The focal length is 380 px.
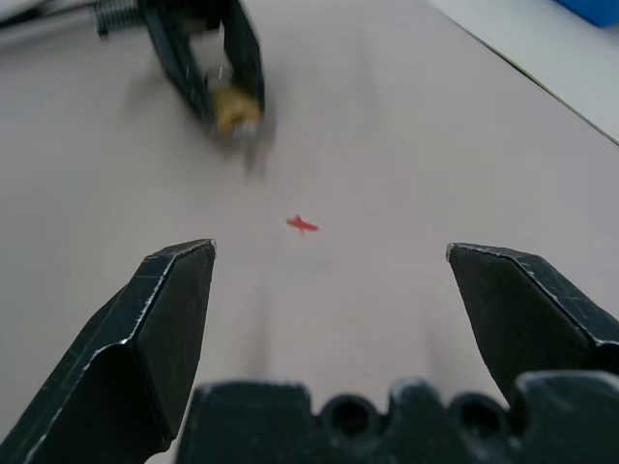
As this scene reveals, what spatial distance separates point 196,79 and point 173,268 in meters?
0.158

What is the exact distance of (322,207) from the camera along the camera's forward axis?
213 millimetres

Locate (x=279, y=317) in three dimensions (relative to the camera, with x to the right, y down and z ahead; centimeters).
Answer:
(-1.1, 3.9, 17.3)

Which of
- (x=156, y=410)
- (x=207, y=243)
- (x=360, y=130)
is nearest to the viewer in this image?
(x=156, y=410)

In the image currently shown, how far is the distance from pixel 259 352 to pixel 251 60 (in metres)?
0.157

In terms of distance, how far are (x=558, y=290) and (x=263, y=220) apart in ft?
0.510

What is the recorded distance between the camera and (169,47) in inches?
7.82

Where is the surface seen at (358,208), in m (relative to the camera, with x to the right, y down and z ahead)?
(0.030, -0.013, 0.213)

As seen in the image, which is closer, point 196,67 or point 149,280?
point 149,280

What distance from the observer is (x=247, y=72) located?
0.701 ft

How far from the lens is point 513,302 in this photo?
0.243 ft

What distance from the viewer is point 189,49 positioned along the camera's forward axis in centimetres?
20.4

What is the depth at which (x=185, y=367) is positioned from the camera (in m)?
0.074

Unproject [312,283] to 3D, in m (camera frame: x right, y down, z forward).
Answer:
(0.004, 0.025, 0.184)

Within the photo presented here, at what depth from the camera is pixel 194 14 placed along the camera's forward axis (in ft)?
0.713

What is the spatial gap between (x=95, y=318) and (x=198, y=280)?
0.091ft

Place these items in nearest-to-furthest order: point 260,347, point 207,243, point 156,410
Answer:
1. point 156,410
2. point 207,243
3. point 260,347

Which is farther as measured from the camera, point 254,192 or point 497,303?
point 254,192

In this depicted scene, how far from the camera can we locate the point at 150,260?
7.5 centimetres

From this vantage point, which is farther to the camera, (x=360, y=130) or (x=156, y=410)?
(x=360, y=130)

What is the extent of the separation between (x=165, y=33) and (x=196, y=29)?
0.031 metres

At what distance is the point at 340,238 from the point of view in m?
0.201

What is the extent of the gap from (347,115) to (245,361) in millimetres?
166
